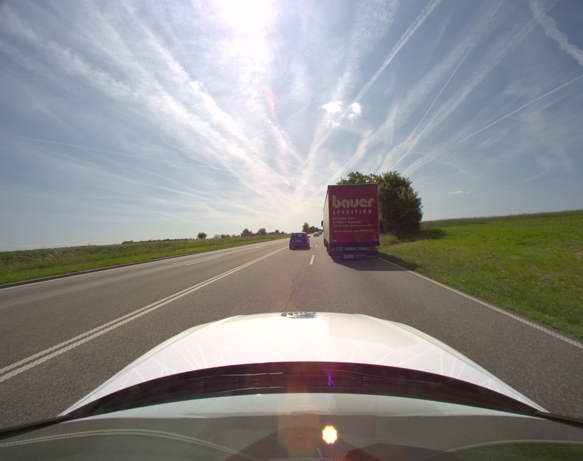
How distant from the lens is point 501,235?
14086mm

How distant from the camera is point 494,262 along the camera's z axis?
8.38 metres

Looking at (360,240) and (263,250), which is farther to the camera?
(263,250)

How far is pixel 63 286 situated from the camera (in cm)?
702

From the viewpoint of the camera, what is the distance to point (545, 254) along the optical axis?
30.6ft

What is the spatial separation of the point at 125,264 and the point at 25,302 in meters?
6.81

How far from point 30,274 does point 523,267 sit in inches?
697

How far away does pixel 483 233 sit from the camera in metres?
15.5

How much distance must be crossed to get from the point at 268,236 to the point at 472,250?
4267cm

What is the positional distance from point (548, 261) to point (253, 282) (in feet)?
33.8

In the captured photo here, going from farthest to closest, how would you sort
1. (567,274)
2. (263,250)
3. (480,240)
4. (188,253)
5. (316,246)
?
(316,246)
(263,250)
(188,253)
(480,240)
(567,274)

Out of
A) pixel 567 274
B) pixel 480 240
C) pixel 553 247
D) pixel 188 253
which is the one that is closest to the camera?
pixel 567 274

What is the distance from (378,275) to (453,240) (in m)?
11.1

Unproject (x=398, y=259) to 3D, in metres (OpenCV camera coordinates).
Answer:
(5.08, 1.47, 10.72)

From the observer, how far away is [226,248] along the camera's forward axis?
23.4 metres

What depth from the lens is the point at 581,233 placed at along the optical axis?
11.3 m

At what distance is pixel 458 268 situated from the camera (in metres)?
7.87

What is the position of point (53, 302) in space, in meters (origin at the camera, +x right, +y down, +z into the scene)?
(-5.81, 1.74, 5.23)

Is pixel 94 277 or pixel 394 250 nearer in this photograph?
pixel 94 277

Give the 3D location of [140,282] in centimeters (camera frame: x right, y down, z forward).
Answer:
(-515, 175, 723)

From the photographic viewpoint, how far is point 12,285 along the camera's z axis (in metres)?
7.17

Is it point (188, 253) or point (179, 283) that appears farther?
point (188, 253)

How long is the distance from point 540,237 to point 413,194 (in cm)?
915
